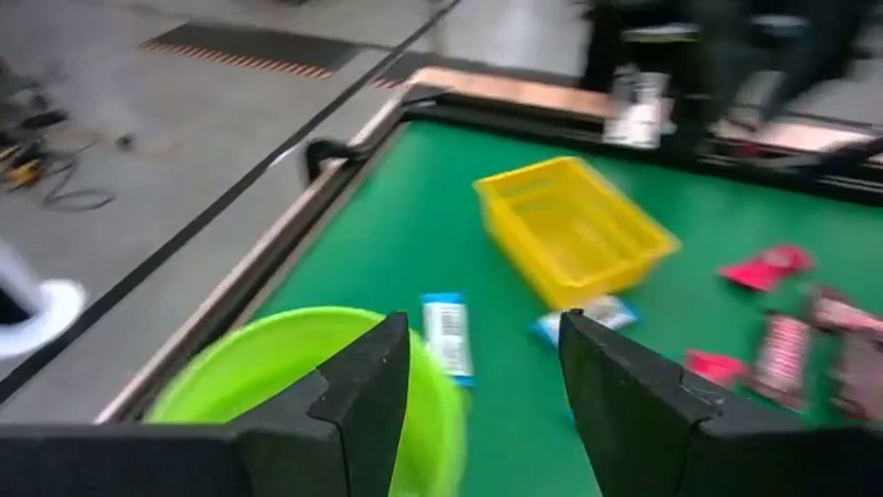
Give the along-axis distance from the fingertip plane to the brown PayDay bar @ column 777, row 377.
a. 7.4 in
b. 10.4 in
a
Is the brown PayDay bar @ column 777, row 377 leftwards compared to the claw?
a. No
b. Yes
a
